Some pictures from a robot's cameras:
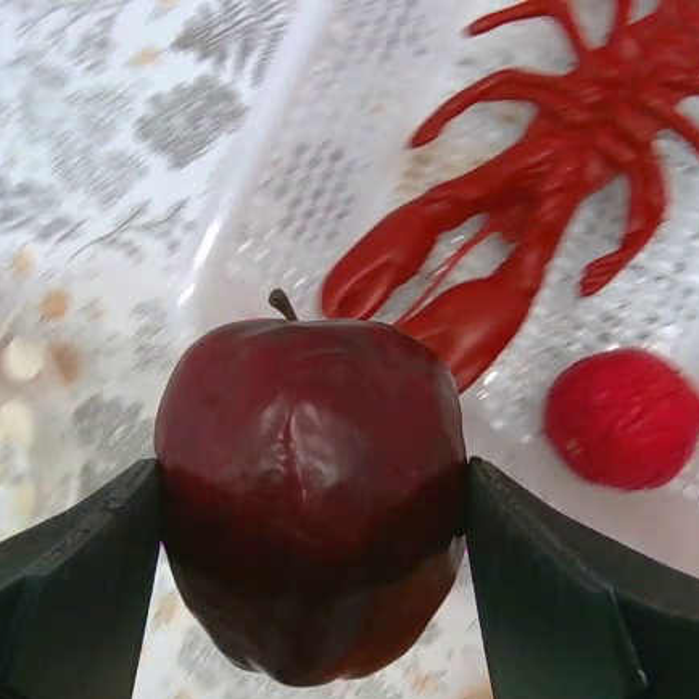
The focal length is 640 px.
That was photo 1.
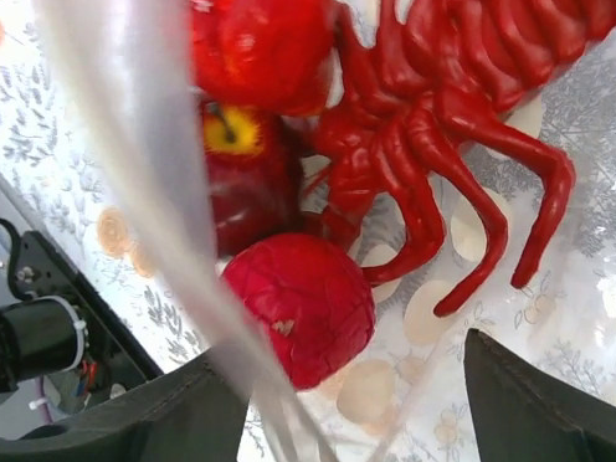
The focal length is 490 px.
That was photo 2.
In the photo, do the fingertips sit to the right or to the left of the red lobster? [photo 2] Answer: left
